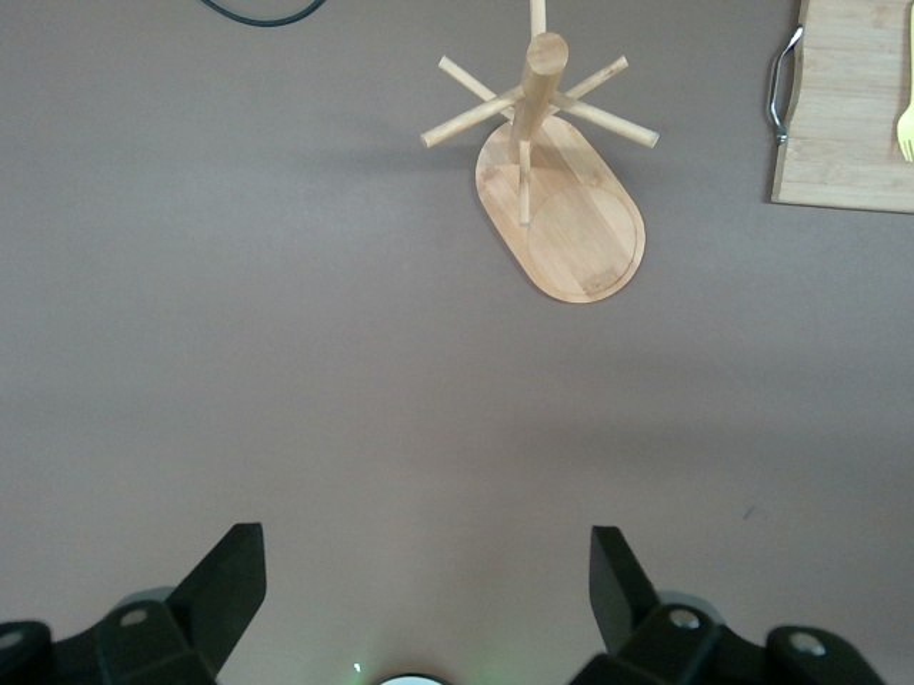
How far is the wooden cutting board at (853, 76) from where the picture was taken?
0.568 m
